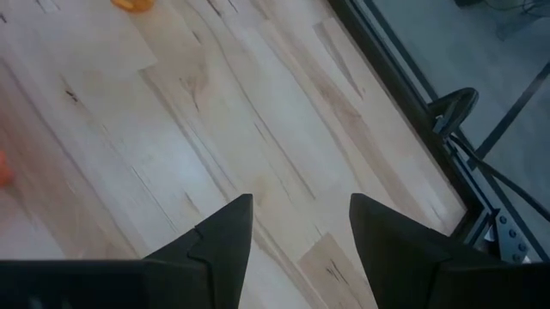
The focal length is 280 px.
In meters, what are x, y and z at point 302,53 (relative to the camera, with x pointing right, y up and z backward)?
(0.030, 0.115, -0.311)

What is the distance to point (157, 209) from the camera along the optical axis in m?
0.214

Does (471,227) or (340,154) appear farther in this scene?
(471,227)

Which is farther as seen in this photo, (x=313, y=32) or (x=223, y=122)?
(x=313, y=32)

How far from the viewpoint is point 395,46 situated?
168.0 cm

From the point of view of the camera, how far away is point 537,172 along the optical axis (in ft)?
6.309

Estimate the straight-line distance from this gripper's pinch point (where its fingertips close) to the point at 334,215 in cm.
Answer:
17.6

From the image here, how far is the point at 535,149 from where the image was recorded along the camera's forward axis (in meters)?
1.989

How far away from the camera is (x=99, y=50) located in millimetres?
228

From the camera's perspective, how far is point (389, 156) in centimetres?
32.2

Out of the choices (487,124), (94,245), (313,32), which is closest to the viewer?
(94,245)

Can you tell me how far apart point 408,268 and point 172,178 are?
19.5 cm

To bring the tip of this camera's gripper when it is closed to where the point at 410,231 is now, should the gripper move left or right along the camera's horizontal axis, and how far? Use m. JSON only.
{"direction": "right", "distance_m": 0.024}

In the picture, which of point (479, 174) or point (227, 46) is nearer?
point (227, 46)

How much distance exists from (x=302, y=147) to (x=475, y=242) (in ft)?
0.751

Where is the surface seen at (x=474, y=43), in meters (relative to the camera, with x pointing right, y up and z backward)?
(1.470, 0.835, -2.040)

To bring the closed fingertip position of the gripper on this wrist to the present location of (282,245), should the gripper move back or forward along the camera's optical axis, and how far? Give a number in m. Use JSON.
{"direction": "forward", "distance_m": 0.137}

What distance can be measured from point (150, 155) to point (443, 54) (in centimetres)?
214.3

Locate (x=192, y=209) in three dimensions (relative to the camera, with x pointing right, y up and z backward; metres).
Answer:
(-0.067, -0.044, -0.224)

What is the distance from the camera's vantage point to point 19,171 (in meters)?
0.188

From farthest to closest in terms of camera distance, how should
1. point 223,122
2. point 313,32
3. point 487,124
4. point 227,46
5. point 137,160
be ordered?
1. point 487,124
2. point 313,32
3. point 227,46
4. point 223,122
5. point 137,160

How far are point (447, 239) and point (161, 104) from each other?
228mm

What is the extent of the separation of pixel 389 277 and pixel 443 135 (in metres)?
0.309

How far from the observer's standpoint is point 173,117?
23.7 cm

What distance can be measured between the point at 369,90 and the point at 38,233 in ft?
1.112

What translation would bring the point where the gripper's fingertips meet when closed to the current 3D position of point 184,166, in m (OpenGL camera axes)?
(-0.087, 0.010, -0.122)

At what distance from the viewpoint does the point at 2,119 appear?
0.627 ft
